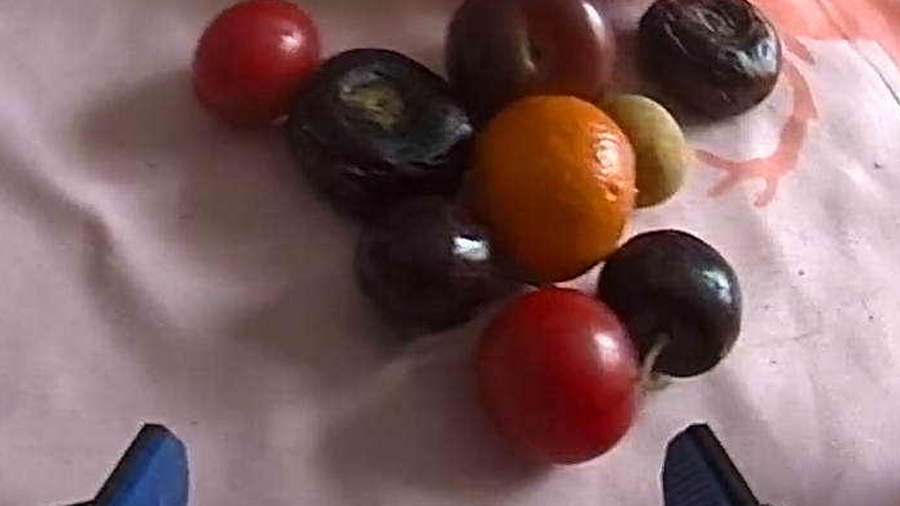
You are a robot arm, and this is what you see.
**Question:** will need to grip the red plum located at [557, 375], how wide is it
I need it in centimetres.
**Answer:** 3.0

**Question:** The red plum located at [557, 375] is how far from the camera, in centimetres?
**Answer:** 13.4

